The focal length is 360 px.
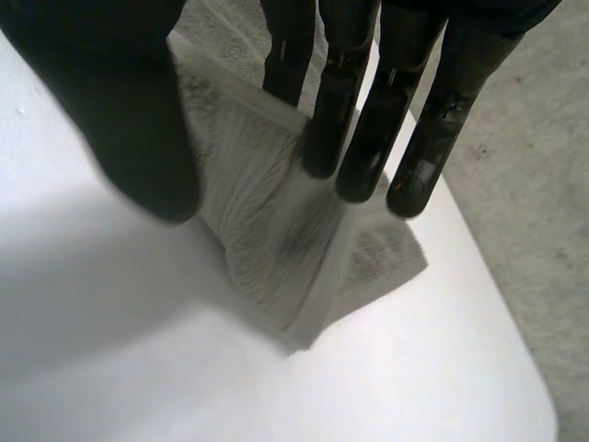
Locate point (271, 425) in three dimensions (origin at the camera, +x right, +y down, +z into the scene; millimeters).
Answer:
(-12, 125, 217)

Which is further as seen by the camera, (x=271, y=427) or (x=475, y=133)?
(x=475, y=133)

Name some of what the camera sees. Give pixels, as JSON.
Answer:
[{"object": "towel", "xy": [266, 230]}]

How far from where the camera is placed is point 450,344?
15.95 inches

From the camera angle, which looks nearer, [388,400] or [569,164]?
[388,400]

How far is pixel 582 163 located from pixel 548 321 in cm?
25.5

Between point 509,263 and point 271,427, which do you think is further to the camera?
point 509,263

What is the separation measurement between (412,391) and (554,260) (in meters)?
0.405

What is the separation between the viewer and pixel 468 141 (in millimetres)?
621

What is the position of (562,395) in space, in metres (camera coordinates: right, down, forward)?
(0.441, 0.288, 0.584)

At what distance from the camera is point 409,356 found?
0.339 metres

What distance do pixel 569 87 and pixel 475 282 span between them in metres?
0.318

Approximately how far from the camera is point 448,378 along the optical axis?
1.213ft

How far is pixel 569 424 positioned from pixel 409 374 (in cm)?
47.3

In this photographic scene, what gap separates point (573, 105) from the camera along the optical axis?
52.5 centimetres

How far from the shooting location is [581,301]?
551 millimetres

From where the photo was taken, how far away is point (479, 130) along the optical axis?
0.608 m

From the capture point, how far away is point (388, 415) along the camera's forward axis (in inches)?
11.19
